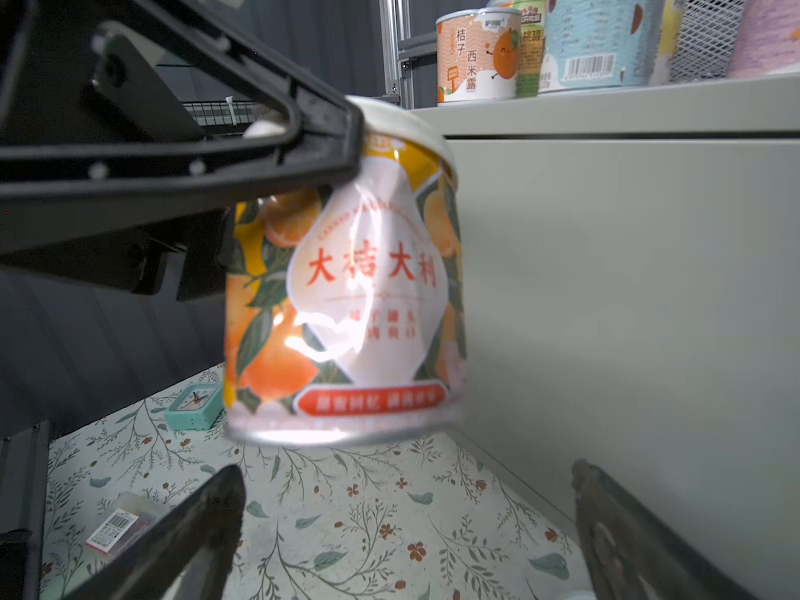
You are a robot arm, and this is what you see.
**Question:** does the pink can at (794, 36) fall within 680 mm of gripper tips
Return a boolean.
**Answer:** True

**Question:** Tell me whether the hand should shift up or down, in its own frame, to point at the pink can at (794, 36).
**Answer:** Up

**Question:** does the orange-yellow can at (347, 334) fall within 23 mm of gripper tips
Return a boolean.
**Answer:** False

